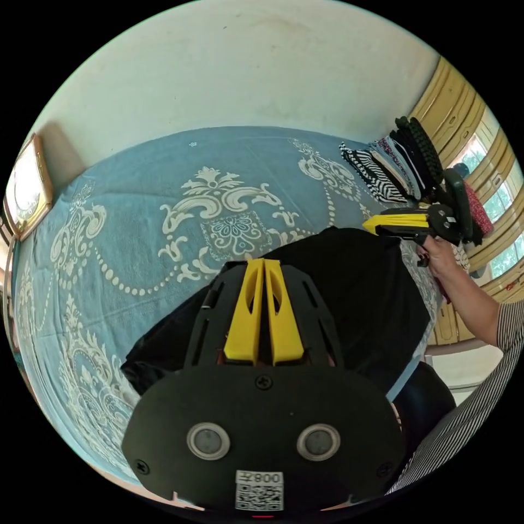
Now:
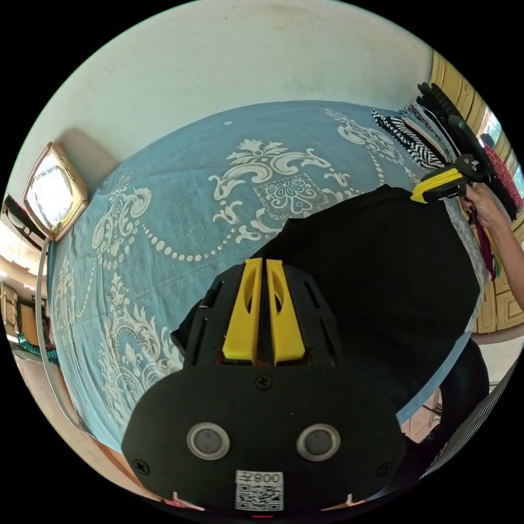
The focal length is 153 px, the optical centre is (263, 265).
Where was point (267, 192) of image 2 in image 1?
[213, 230]
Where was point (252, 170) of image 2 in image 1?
[203, 204]
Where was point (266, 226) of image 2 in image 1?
[207, 267]
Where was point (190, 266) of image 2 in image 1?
[135, 299]
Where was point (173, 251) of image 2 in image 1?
[120, 282]
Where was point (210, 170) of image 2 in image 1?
[163, 198]
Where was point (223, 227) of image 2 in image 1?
[167, 264]
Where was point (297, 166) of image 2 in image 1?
[248, 202]
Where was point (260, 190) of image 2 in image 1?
[206, 226]
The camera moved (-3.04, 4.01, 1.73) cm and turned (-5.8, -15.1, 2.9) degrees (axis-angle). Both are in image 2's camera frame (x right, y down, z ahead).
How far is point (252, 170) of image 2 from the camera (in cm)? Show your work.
Match in image 1: (203, 204)
Lens distortion: too large to triangulate
Depth by eye ~ 26.0 cm
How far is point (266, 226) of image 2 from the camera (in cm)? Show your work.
Match in image 1: (207, 267)
Lens distortion: small
Corrected for the turn = (207, 267) rotated by (5.8, 15.1, -2.9) degrees = (249, 253)
Shift in y = 253 - 226 = 27 px
Pixels from centre = 253 - 265 = -12 px
Depth = (focal length * move down - pixels from centre * move ahead) / shift = (153 * 4.01 - (-12) * 1.73) / 27 = (613.53 - (-20.76)) / 27 = 634.29 / 27 = 23.5 cm
